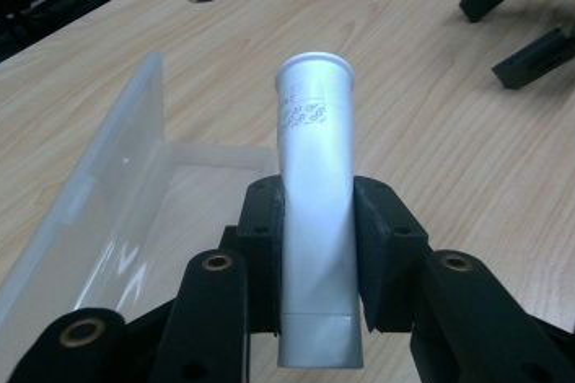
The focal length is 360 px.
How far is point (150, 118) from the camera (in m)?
0.19
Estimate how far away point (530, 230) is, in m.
0.18
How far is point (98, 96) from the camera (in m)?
0.29
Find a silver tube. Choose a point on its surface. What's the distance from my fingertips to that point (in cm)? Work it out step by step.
Where the fingertips would meet: pixel (313, 219), depth ~ 11.4 cm
Silver tube: pixel (316, 186), depth ~ 9.8 cm
Forward = object depth - fingertip depth = 9.8 - 11.4 = -1.6 cm
Right of the fingertips ~ 0.0 cm
Down from the fingertips ~ -1.0 cm
Distance = sqrt(forward**2 + right**2 + down**2) = sqrt((-1.6)**2 + 0.0**2 + (-1.0)**2) = 1.9 cm
